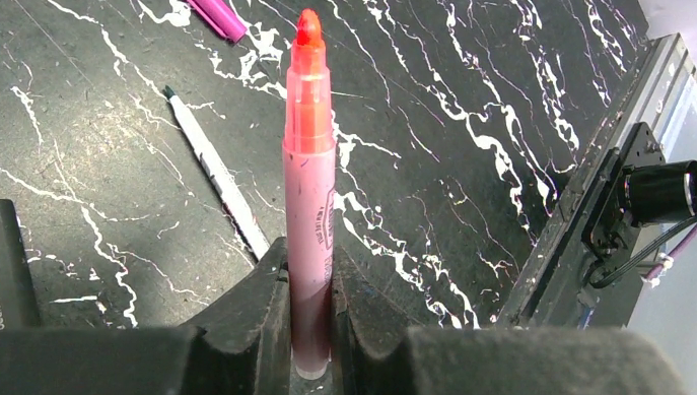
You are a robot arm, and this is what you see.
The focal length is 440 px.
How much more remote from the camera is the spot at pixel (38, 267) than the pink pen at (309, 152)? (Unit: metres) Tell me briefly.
That's about 0.099 metres.
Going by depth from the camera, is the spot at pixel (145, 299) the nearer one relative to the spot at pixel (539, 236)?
Yep.
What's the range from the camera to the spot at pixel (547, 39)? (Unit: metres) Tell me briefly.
Around 0.450 metres.
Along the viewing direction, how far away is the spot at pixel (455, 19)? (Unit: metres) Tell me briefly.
Approximately 0.370 metres.
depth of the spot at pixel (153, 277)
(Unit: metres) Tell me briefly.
0.213 metres, roughly.
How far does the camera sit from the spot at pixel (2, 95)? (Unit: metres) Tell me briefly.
Roughly 0.183 metres from the viewpoint.
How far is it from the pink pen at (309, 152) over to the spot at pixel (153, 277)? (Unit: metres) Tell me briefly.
The distance is about 0.163 metres.
